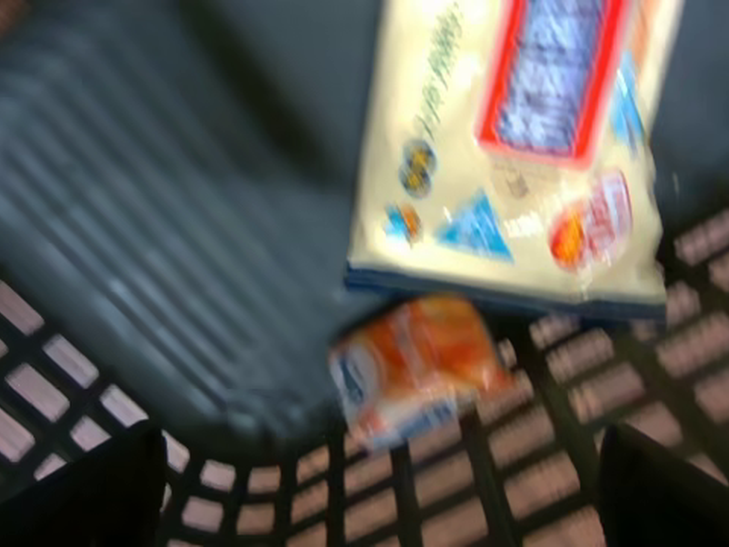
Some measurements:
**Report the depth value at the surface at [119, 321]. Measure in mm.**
257

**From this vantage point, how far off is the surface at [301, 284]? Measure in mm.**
249

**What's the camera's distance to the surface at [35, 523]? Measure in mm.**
61

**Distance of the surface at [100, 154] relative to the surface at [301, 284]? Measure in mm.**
110

